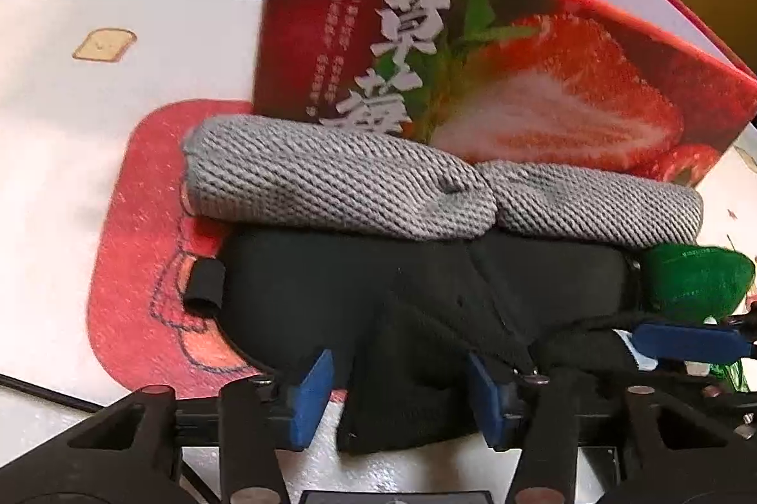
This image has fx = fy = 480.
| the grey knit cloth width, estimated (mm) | 45 |
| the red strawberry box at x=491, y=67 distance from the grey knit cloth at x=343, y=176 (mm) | 84 |
